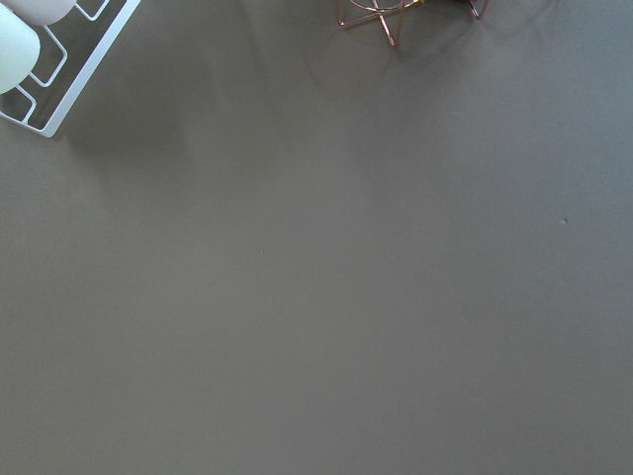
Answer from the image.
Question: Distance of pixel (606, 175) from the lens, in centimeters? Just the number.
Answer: 40.6

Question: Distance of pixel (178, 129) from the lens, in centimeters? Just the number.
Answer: 44.6

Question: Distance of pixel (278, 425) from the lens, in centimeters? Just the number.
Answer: 37.6

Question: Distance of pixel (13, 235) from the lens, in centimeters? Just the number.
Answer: 43.2

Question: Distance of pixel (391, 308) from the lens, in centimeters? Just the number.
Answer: 39.2

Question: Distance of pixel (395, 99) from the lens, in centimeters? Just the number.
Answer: 43.7

